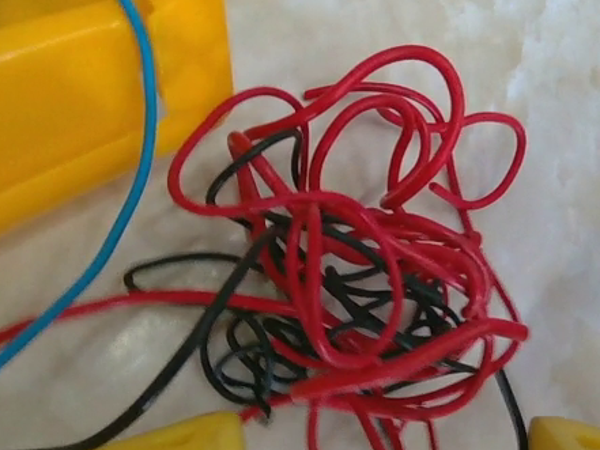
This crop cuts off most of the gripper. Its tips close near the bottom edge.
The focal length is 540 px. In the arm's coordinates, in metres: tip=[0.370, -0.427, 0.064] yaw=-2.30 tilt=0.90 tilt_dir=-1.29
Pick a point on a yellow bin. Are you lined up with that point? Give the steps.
Yellow bin: pixel (46, 79)
Spot straight below the gripper: (285, 428)
Offset right in the picture: about -0.059 m
Offset up in the picture: about 0.051 m
Picture right, in the arm's axes = (cos(yaw), sin(yaw)) = (cos(-2.30), sin(-2.30)) = (-0.666, -0.746)
Picture up, in the arm's axes = (-sin(yaw), cos(yaw)) = (0.746, -0.666)
Move = offset right * picture right + offset up * picture up = -0.059 * (-0.666, -0.746) + 0.051 * (0.746, -0.666) = (0.077, 0.010) m
Goal = tip + move = (0.370, -0.427) + (0.077, 0.010) = (0.447, -0.417) m
Length of the move = sqrt(0.077^2 + 0.010^2) = 0.078 m
Lined up (within 0.02 m)? 0.078 >= 0.02, so no
